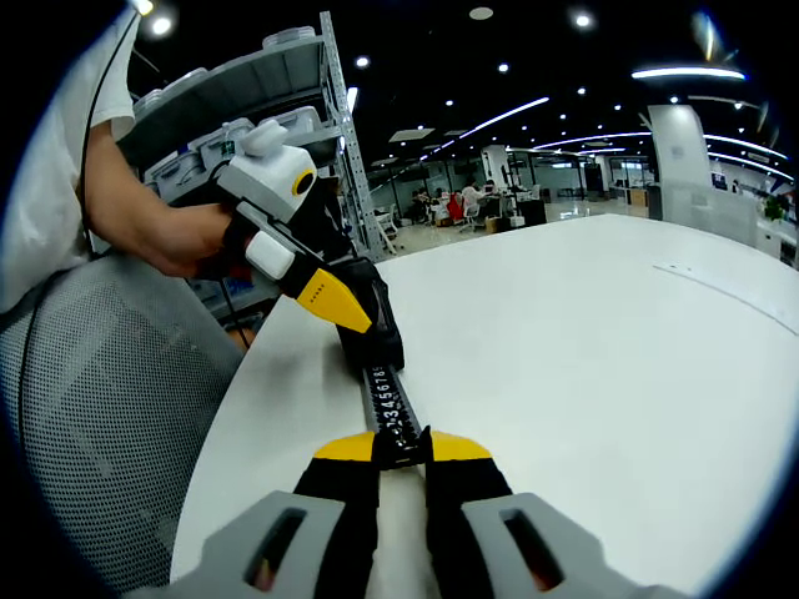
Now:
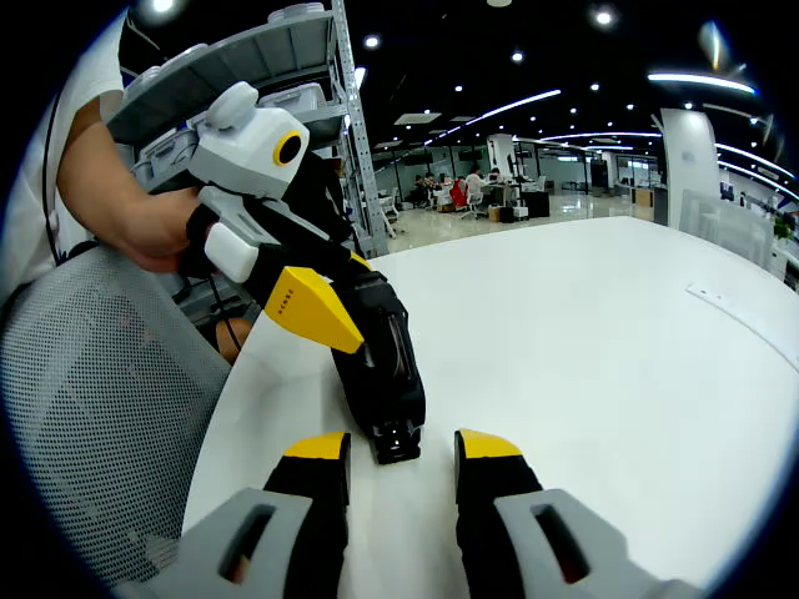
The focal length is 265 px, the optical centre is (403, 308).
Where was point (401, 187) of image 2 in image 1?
[399, 204]
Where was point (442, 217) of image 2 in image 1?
[441, 232]
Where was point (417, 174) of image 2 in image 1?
[414, 189]
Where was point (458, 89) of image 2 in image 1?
[449, 103]
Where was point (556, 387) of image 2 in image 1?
[514, 345]
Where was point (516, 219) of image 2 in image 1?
[513, 228]
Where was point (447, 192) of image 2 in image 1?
[444, 207]
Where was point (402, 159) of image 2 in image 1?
[399, 175]
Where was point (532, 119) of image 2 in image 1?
[523, 128]
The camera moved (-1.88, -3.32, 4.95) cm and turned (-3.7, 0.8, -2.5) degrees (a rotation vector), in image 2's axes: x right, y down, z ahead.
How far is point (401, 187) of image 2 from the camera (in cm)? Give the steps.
Match in image 1: (399, 204)
Lens distortion: too large to triangulate
Estimated depth: about 579.0 cm
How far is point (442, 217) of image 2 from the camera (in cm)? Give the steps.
Match in image 1: (441, 232)
Lens distortion: small
With the camera's turn undone = (441, 232) rotated by (3.7, -0.8, 2.5) degrees = (442, 215)
Shift in y = 215 - 217 = -2 px, too small to triangulate
Estimated depth: about 502.7 cm
